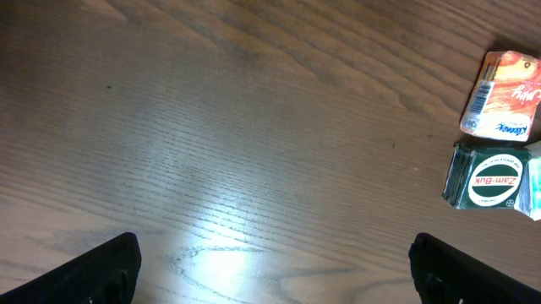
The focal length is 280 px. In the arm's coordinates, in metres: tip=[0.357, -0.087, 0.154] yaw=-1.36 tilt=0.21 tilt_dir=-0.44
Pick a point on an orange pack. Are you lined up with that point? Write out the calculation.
Orange pack: pixel (505, 93)
Where the gripper would land: (248, 137)
Gap right in the picture ≈ 0.220 m
Gap up in the picture ≈ 0.044 m
Picture right, in the arm's axes = (cos(yaw), sin(yaw)) = (cos(-1.36), sin(-1.36)) = (0.209, -0.978)
Picture up, in the arm's axes = (-sin(yaw), cos(yaw)) = (0.978, 0.209)
Move = gap right * picture right + gap up * picture up = 0.220 * (0.209, -0.978) + 0.044 * (0.978, 0.209) = (0.089, -0.206) m
Goal = tip + move = (0.357, -0.087) + (0.089, -0.206) = (0.446, -0.293) m
Distance to move = sqrt(0.089^2 + (-0.206)^2) = 0.224 m
Lined up (within 0.02 m)? 0.224 >= 0.02, so no
